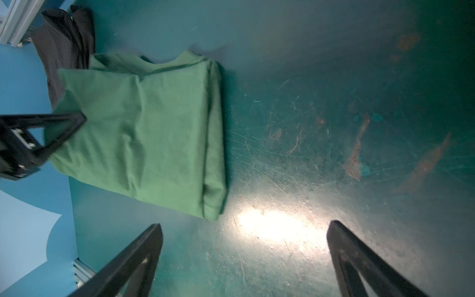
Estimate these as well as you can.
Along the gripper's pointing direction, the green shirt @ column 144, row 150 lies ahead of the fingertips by 17.0 cm.
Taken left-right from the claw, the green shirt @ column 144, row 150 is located 14.7 cm to the left.
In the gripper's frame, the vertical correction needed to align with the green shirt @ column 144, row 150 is 4.5 cm down.
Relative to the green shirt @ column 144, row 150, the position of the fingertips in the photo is lower.
